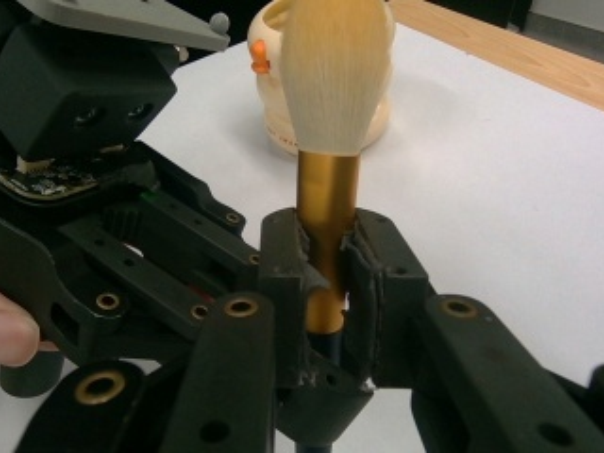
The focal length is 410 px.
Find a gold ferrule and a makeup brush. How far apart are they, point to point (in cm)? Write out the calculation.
Gold ferrule: at (327, 172), depth ~ 8.6 cm
Makeup brush: at (335, 38), depth ~ 7.8 cm
Offset across the image ~ 2.4 cm
Depth offset = 8.6 - 7.8 = 0.8 cm
Distance = sqrt(offset across the image**2 + depth offset**2) = sqrt(2.4**2 + 0.8**2) = 2.5 cm
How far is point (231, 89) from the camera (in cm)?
41.6
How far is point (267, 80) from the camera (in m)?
0.292
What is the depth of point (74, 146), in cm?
12.5
